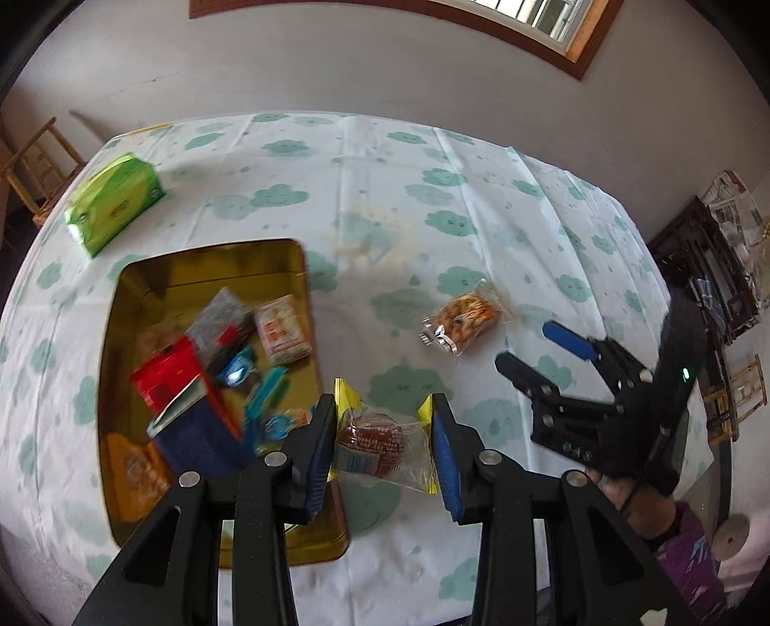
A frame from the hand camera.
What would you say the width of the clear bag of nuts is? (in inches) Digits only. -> 1.6
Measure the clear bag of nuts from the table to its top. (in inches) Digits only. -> 0.8
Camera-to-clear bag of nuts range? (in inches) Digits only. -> 10.1
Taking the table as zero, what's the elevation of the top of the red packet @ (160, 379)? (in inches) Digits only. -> 1.5
